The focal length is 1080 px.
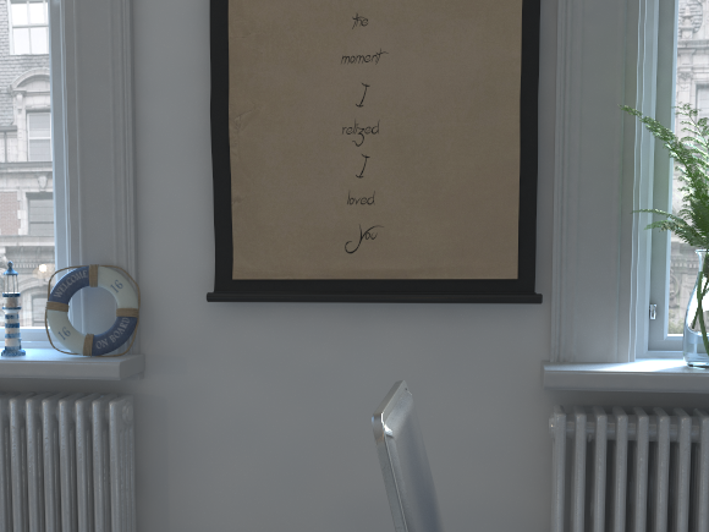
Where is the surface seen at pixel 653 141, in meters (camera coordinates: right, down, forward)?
(0.68, -0.28, 2.59)

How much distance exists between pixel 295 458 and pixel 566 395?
66 centimetres

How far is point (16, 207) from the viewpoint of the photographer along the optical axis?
285cm

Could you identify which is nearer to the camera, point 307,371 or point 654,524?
point 654,524

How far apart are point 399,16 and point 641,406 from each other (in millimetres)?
1048

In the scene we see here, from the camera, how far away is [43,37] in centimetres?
282

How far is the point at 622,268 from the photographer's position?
8.24 feet

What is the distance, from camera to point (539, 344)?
256 centimetres

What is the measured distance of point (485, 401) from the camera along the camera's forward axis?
2577mm

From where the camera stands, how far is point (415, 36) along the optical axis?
253 cm

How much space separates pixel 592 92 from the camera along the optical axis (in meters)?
2.51

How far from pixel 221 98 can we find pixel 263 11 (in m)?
0.22

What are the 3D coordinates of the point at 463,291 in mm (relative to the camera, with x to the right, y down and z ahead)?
(251, 61, 2542)

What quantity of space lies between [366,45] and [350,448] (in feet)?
3.11

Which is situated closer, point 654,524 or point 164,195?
point 654,524

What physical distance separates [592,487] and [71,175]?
145 centimetres

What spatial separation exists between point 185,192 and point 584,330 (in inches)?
39.5

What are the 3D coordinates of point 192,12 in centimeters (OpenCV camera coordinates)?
(-39, -61, 264)

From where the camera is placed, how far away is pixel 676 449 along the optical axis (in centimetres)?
243

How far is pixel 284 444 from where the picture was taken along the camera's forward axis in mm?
2646

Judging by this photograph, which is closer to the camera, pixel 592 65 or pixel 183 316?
pixel 592 65
